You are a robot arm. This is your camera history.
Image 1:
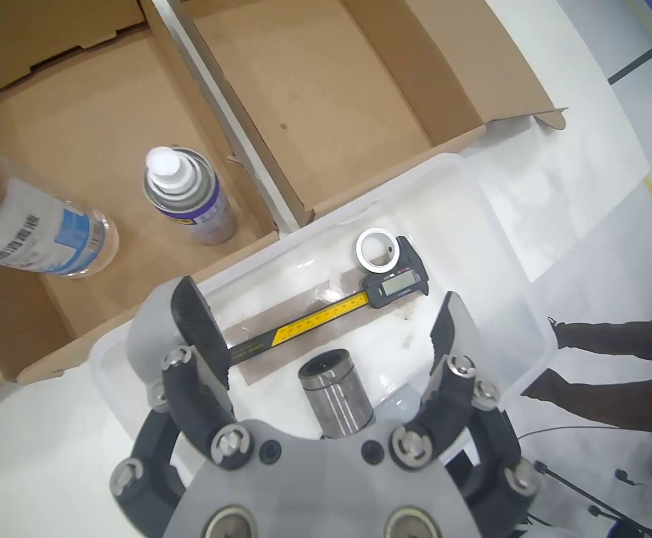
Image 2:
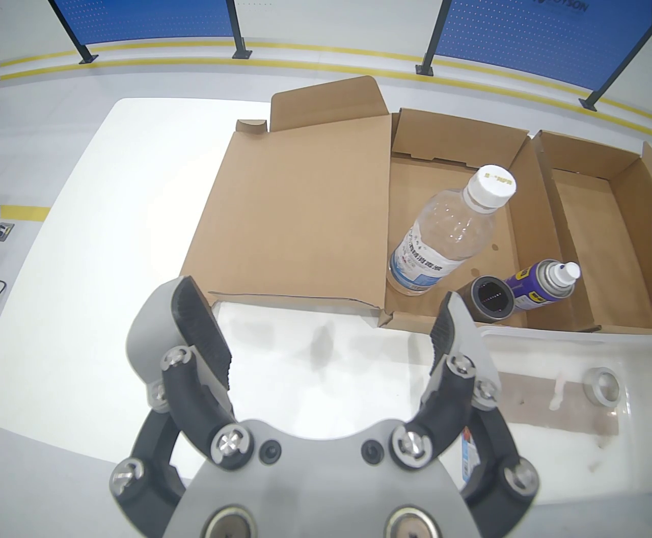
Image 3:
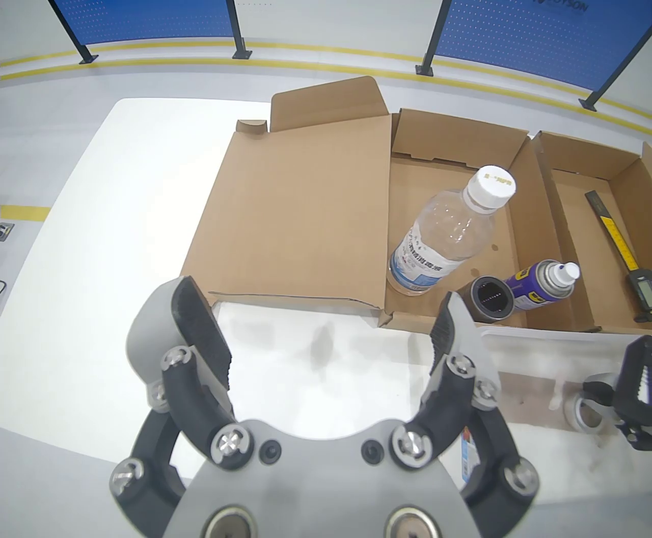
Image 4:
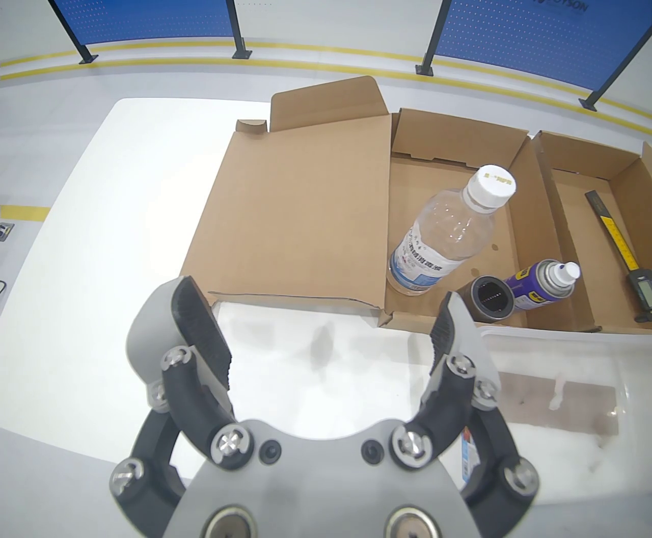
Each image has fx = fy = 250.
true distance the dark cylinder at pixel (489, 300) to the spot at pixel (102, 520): 50cm
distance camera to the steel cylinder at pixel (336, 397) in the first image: 19cm
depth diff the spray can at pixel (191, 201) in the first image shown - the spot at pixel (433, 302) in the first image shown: -14cm
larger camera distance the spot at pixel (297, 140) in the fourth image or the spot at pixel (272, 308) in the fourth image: the spot at pixel (297, 140) in the fourth image
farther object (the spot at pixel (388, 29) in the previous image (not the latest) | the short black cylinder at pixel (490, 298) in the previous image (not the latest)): the spot at pixel (388, 29) in the previous image (not the latest)
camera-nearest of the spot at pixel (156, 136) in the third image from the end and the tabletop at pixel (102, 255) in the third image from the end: the tabletop at pixel (102, 255) in the third image from the end
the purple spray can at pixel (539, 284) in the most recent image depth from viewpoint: 24cm
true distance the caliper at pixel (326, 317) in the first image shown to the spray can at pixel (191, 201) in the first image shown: 16cm
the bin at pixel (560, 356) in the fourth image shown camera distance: 30cm
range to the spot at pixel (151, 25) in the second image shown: 174cm
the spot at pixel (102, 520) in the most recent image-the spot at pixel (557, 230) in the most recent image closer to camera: the spot at pixel (102, 520) in the most recent image
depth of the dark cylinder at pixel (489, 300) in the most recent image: 27cm
